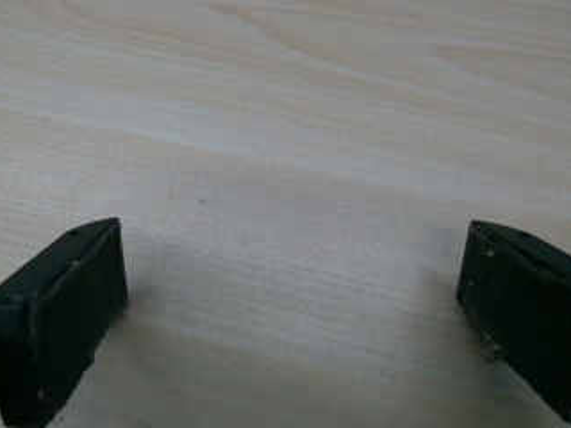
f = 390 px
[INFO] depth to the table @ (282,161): 0.124m.
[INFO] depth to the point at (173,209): 0.113m.
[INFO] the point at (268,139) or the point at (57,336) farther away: The point at (268,139).
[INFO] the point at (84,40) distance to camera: 0.145m.
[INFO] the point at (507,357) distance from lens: 0.077m.
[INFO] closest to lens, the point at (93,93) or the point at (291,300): The point at (291,300).
